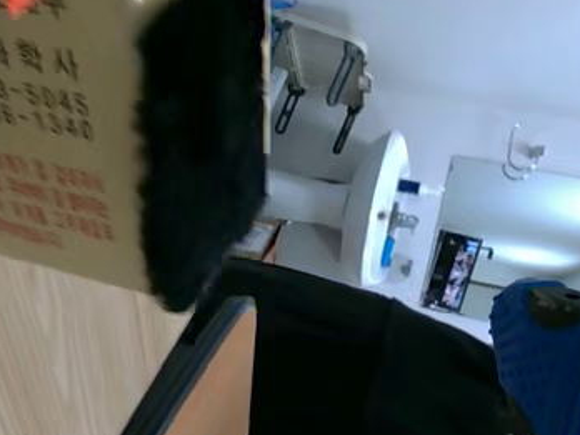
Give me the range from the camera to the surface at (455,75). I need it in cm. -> 240.7
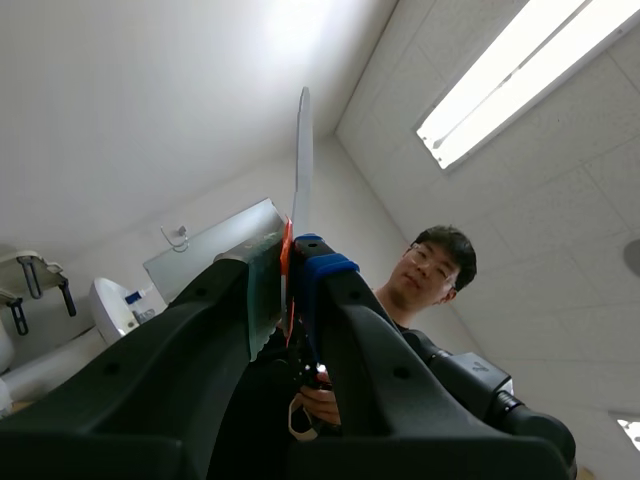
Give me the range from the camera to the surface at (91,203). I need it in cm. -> 188.5
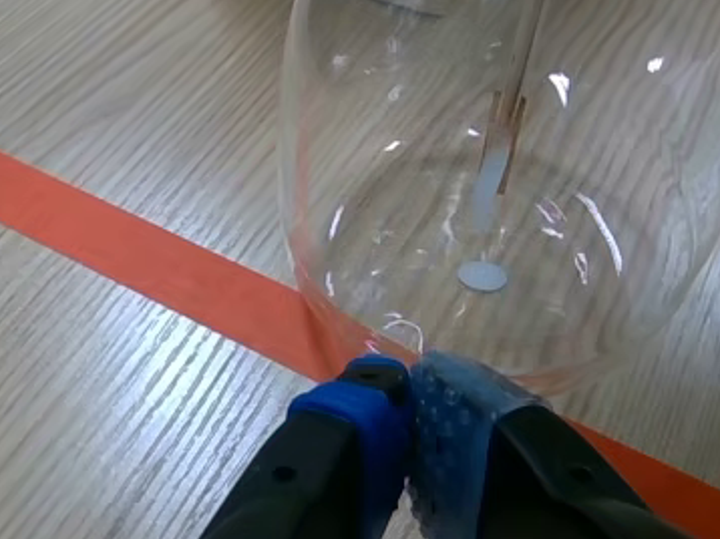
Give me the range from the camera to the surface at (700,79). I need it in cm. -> 23.5
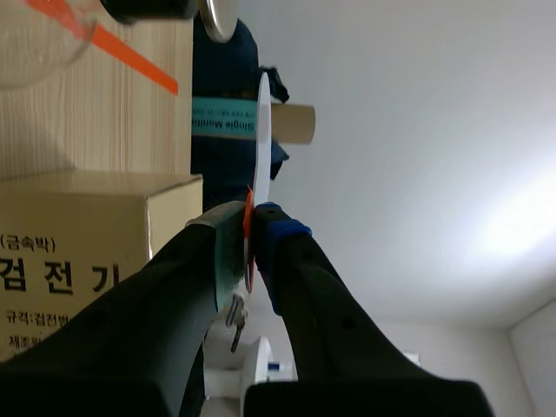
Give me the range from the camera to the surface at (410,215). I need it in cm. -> 158.6
